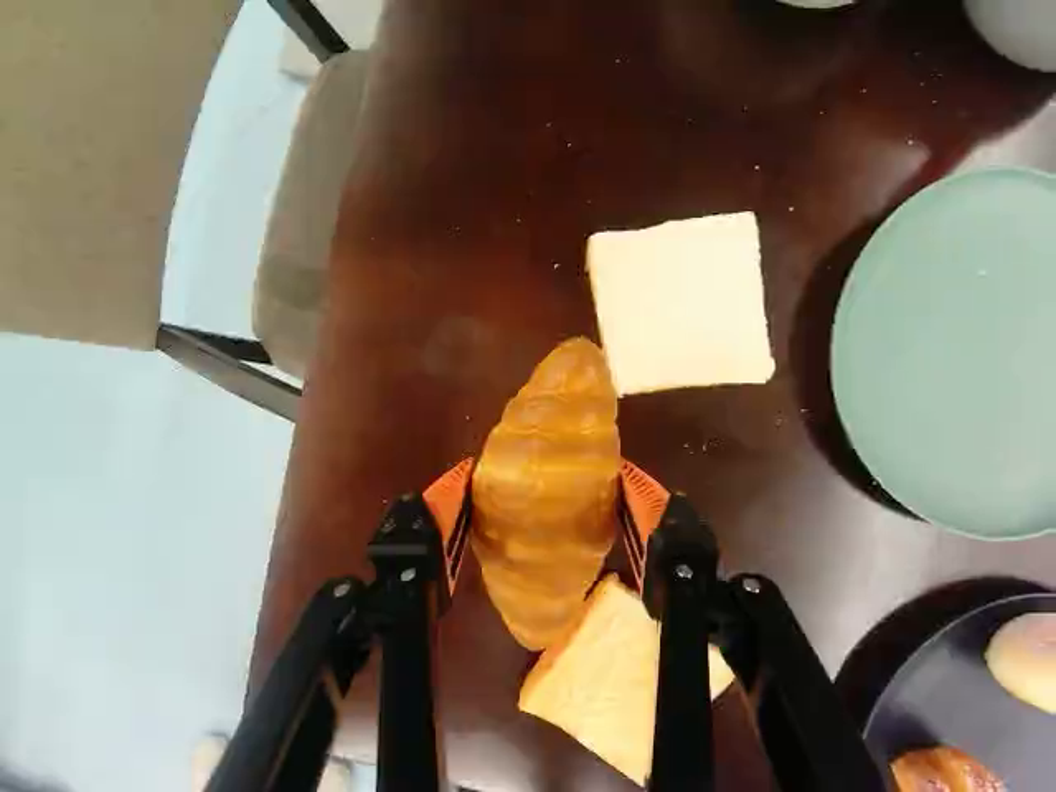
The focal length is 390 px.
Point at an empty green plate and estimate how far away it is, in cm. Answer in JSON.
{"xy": [957, 357], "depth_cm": 27.1}
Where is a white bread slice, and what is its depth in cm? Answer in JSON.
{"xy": [682, 315], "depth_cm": 26.3}
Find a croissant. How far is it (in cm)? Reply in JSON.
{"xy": [548, 446], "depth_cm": 16.0}
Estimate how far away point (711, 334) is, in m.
0.263
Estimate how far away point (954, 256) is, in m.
0.265
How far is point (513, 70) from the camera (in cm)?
27.7
